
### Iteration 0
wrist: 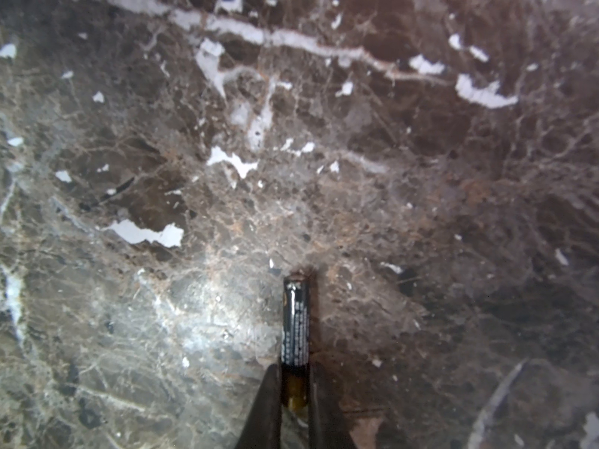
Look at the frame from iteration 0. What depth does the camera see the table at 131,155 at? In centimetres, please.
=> 10.1 cm.

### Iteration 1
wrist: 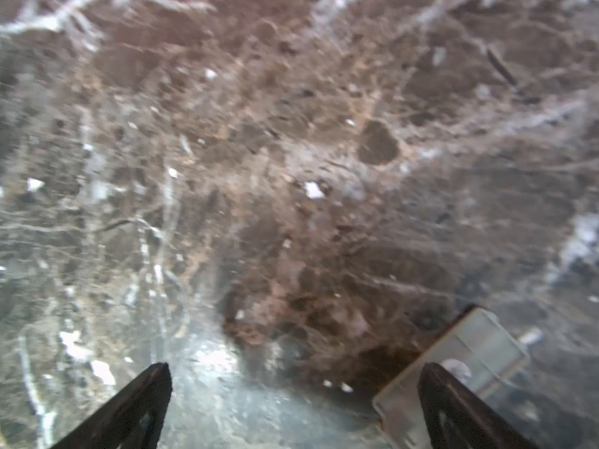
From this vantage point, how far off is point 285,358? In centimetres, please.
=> 10.9 cm.
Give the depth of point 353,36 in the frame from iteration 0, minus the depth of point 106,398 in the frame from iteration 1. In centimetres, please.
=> -3.0 cm.
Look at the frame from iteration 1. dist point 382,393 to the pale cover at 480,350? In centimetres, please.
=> 4.1 cm.

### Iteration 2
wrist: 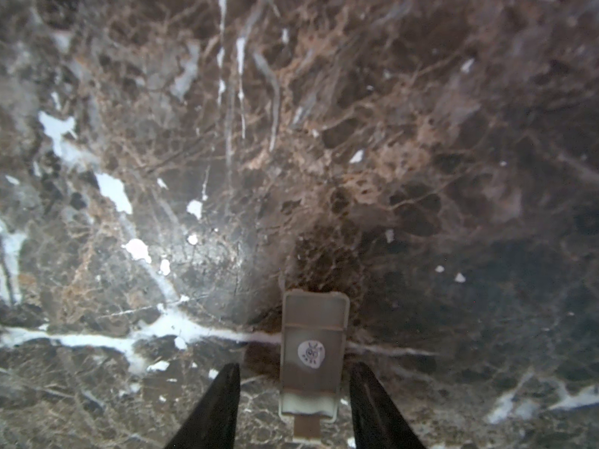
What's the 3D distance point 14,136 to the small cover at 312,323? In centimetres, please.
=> 11.7 cm.
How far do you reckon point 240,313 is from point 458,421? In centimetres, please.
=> 10.0 cm.

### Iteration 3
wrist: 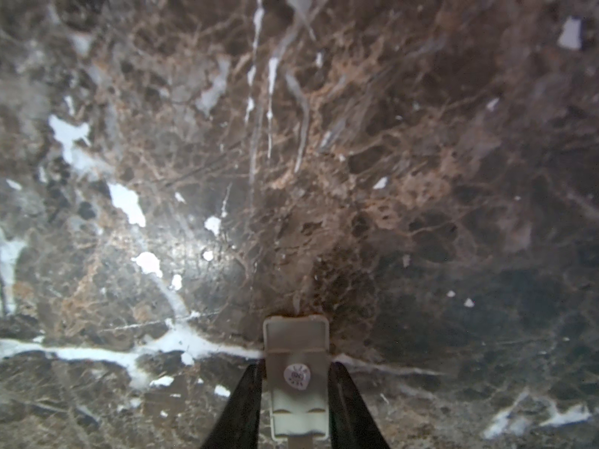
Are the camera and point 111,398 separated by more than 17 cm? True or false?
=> False.
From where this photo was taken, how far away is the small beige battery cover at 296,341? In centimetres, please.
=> 9.2 cm.

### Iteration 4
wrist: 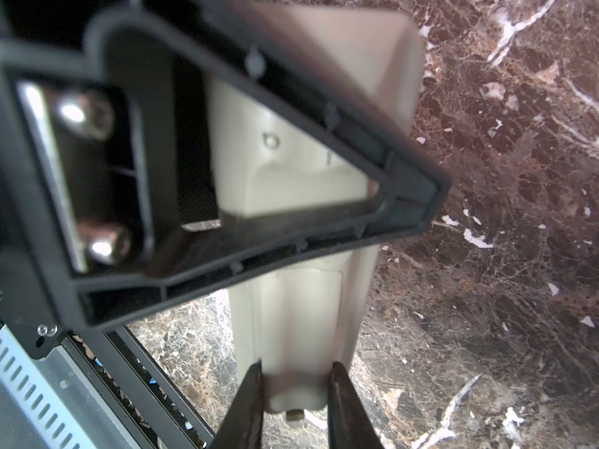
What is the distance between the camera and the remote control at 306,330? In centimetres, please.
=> 7.5 cm.
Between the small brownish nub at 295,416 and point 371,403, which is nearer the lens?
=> The small brownish nub at 295,416.
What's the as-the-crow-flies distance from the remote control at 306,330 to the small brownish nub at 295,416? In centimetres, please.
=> 3.6 cm.
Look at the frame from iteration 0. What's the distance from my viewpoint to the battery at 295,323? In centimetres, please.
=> 8.9 cm.

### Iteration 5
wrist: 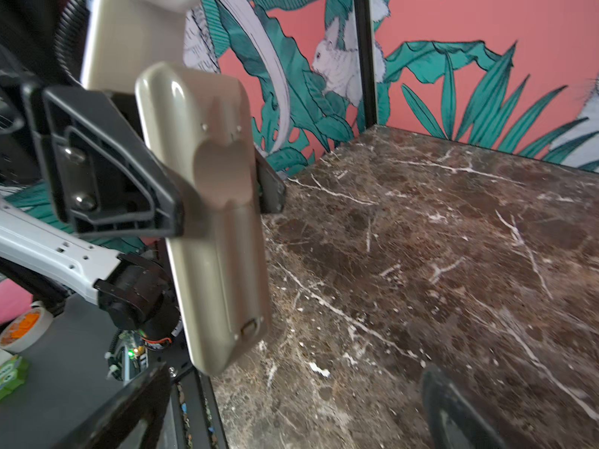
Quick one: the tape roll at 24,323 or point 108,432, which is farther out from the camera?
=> The tape roll at 24,323.
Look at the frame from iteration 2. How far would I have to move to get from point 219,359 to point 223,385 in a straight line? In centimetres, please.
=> 2.7 cm.
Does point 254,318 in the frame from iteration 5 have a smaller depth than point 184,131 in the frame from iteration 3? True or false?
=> False.
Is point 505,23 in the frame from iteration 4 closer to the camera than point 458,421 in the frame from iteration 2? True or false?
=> False.
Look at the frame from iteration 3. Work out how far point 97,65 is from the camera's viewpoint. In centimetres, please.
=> 7.2 cm.
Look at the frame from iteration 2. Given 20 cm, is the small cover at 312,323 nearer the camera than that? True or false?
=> True.
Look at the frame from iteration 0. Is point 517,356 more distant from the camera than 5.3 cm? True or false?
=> True.
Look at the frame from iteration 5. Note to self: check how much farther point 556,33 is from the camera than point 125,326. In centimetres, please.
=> 10.0 cm.
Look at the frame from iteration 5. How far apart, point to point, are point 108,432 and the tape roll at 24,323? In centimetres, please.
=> 73.5 cm.
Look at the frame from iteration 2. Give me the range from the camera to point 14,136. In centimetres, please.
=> 8.2 cm.
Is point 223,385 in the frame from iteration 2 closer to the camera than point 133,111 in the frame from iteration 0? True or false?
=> True.
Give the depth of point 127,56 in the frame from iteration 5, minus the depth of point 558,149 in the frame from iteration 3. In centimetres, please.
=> 4.5 cm.
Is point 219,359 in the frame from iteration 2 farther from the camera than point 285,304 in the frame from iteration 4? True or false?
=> True.
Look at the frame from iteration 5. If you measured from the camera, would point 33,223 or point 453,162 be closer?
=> Point 33,223.
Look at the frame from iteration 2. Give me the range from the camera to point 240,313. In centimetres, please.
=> 9.5 cm.
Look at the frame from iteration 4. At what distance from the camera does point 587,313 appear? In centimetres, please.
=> 17.4 cm.
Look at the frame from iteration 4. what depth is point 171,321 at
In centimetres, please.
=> 21.2 cm.
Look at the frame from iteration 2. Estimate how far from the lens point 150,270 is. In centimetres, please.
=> 9.2 cm.
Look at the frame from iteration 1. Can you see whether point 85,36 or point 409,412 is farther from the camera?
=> Point 85,36.
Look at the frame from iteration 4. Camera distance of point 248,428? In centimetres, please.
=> 6.2 cm.
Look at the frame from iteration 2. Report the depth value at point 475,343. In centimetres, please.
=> 9.5 cm.
